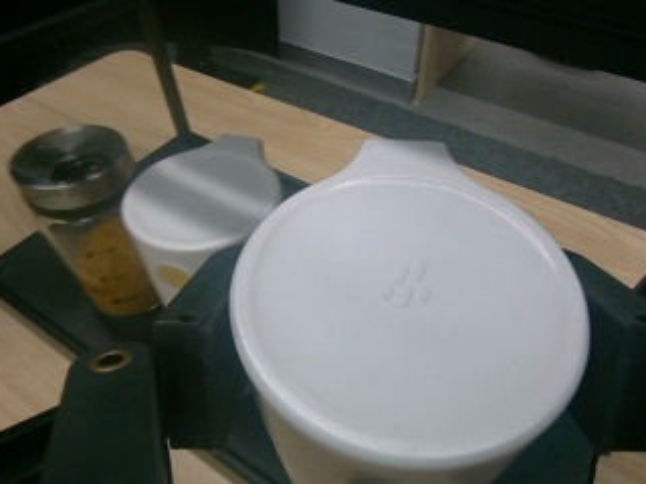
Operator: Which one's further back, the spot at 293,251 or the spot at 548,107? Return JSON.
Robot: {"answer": "spot at 548,107"}
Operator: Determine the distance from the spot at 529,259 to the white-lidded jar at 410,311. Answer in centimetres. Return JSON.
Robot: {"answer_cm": 2.6}
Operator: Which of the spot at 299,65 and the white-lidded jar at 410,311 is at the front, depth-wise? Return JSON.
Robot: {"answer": "white-lidded jar at 410,311"}
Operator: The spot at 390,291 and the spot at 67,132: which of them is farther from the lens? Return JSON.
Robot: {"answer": "spot at 67,132"}
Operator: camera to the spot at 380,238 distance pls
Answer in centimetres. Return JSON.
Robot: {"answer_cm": 8.5}
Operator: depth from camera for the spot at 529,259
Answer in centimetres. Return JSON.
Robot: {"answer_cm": 8.1}
